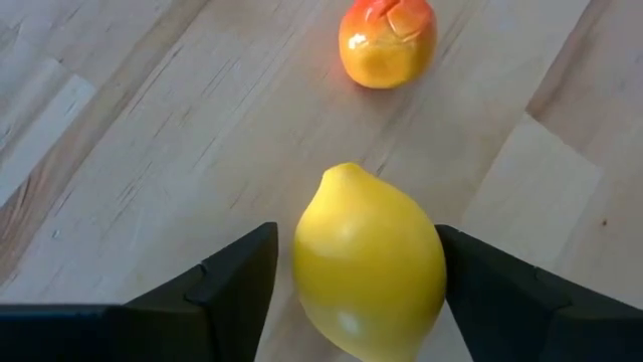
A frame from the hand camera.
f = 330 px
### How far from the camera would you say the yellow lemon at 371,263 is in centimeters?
8.3 centimeters

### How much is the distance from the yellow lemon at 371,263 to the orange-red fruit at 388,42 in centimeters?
6.6 centimeters

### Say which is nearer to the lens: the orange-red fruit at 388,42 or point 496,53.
the orange-red fruit at 388,42

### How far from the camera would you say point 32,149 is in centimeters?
10.5 centimeters

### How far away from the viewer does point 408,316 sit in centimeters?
8.4 centimeters

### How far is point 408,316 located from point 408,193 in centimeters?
5.2 centimeters

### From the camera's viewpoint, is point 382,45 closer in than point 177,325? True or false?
false

